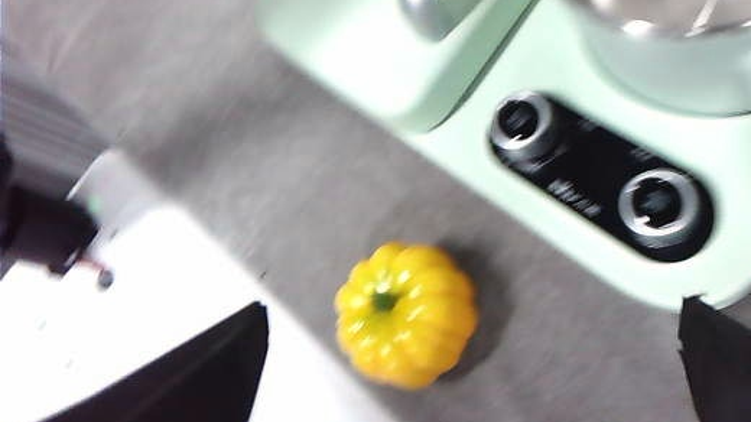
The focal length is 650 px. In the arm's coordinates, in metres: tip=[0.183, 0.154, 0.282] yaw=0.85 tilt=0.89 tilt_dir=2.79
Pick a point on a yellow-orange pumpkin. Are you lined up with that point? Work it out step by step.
Yellow-orange pumpkin: at (406, 312)
Going straight down, the gripper lands at: (675, 420)
Error right in the image ≈ -0.128 m
Error up in the image ≈ 0.052 m
Image right, in the arm's axes = (cos(yaw), sin(yaw)) = (cos(0.85), sin(0.85)) = (0.660, 0.751)
Image up, in the arm's axes = (-sin(yaw), cos(yaw)) = (-0.751, 0.660)
Move = error right * image right + error up * image up = -0.128 * (0.660, 0.751) + 0.052 * (-0.751, 0.660) = (-0.124, -0.062) m
Goal = tip + move = (0.183, 0.154) + (-0.124, -0.062) = (0.059, 0.092) m
Length of the move = sqrt((-0.124)^2 + (-0.062)^2) = 0.139 m
Lined up (within 0.02 m)? 0.139 >= 0.02, so no
